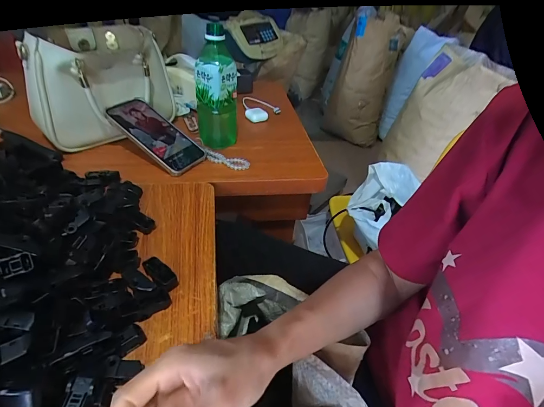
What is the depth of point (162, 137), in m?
0.526
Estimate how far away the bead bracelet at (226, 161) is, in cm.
54.2
